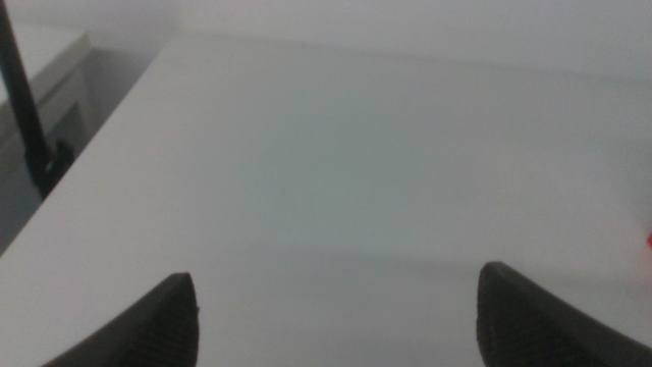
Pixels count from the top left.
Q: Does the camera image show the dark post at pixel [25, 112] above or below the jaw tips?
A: above
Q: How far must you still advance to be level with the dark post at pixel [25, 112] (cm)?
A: 29.5 cm
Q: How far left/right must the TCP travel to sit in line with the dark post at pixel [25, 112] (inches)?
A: left 10.3 in
